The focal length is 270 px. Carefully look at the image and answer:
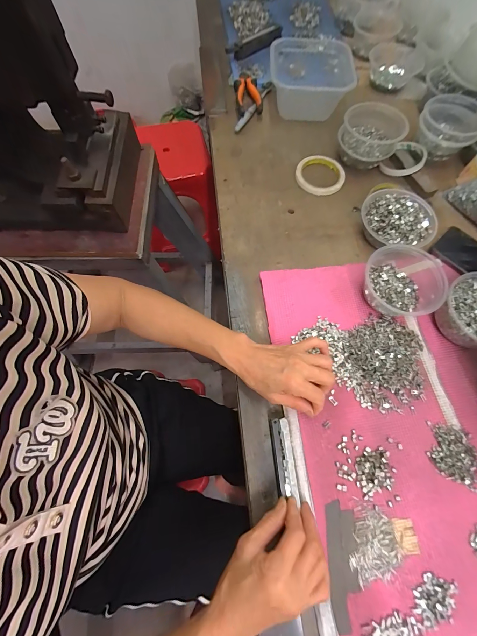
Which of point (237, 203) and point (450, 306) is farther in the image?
point (237, 203)

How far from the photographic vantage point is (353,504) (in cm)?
33.6

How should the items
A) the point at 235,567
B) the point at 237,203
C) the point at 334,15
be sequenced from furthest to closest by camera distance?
the point at 334,15, the point at 237,203, the point at 235,567

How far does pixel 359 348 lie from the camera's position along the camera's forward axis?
0.399m

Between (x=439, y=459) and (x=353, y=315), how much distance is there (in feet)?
0.725

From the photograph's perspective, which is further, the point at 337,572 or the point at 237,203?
the point at 237,203

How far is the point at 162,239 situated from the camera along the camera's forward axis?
1.055 m

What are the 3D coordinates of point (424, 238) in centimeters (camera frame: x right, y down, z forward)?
(30.7, -13.2, 43.9)

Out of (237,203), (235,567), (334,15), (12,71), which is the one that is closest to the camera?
(235,567)

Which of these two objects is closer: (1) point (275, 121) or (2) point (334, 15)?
(1) point (275, 121)

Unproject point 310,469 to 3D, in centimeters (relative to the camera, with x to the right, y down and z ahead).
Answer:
(9.5, 20.0, 35.0)

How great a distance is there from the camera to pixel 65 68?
14.91 inches

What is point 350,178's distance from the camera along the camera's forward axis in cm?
53.9

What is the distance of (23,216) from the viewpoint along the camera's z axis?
1.648ft

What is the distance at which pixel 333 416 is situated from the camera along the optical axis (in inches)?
14.64

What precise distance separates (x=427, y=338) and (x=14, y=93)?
27.50 inches

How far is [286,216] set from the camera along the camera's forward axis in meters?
0.509

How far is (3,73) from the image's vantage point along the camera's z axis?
0.347 meters

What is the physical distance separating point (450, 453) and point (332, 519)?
0.178 m

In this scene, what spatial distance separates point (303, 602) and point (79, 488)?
24.8 cm

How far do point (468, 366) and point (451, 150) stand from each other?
16.80 inches

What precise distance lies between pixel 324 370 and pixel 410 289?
0.705ft

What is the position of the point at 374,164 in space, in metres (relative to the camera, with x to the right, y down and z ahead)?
(0.270, -0.305, 0.529)
